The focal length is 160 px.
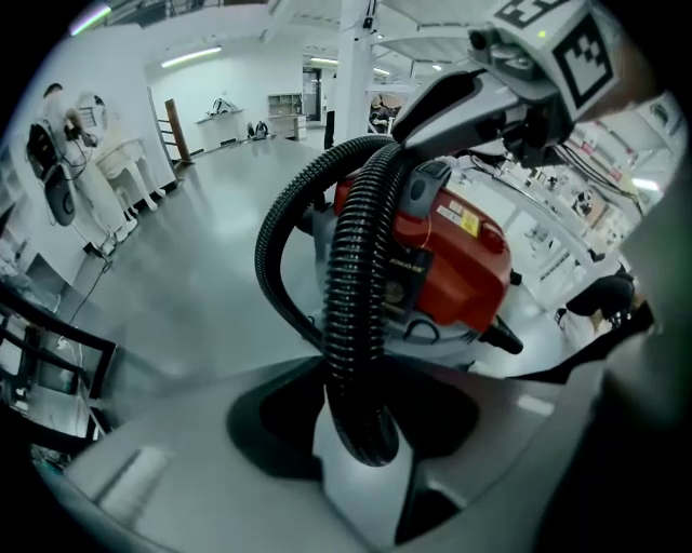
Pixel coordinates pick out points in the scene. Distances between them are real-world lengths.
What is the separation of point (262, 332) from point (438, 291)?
1.783 feet

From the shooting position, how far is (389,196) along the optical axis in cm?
12.1

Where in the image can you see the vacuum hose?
(351, 323)

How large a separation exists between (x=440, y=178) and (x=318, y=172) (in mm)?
134

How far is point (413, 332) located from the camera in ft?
0.583

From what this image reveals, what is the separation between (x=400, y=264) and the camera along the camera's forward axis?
15.7 centimetres

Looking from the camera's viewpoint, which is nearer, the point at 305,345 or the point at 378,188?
the point at 378,188

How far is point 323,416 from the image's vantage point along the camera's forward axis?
1.170 ft

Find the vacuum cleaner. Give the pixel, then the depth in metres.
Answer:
(464, 254), 0.145 metres

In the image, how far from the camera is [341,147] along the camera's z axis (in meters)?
0.165

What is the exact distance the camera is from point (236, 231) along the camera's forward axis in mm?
788

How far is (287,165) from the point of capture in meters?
1.452

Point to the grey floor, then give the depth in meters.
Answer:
[205,250], 0.691 meters

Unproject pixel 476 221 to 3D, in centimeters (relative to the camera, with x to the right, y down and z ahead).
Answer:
(16.8, -7.4, 18.3)

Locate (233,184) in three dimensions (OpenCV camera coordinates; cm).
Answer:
(-107.8, -84.6, 118.2)

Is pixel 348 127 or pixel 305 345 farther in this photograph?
pixel 348 127

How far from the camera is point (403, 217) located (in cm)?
15.4

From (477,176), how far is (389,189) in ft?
3.425

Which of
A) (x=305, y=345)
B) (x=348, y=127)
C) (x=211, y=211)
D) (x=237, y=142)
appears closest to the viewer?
(x=305, y=345)

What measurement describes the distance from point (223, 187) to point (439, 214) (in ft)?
5.733
